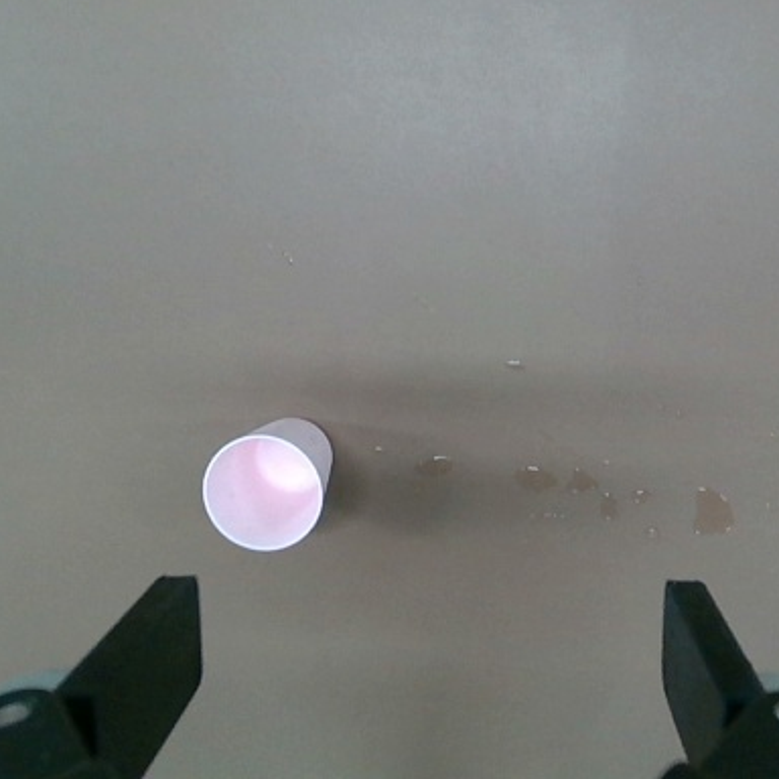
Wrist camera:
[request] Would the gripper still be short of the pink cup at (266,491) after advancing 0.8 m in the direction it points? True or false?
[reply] false
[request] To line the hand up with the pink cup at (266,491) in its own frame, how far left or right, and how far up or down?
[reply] 0.146 m to the left, 0.109 m down
